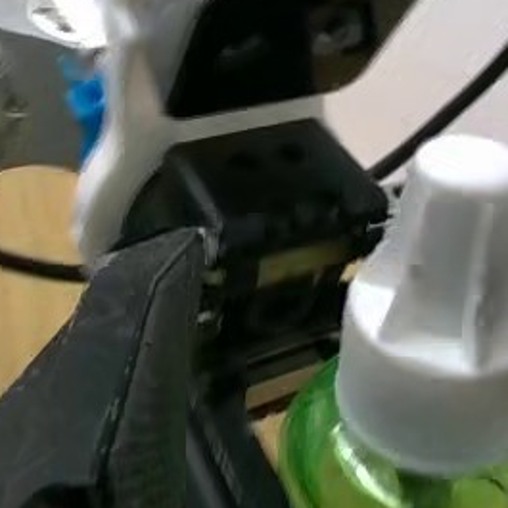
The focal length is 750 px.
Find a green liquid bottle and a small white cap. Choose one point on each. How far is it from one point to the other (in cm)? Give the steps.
Green liquid bottle: pixel (420, 461), depth ≈ 9.0 cm
Small white cap: pixel (443, 317), depth ≈ 8.6 cm
Gap in the image plane ≈ 1.8 cm
Depth gap = 9.0 − 8.6 = 0.4 cm
Total distance = √(gap in the image plane² + depth gap²) = √(1.8² + 0.4²) = 1.8 cm
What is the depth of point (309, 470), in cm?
10.3
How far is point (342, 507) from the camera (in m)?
0.097
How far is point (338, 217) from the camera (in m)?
0.142
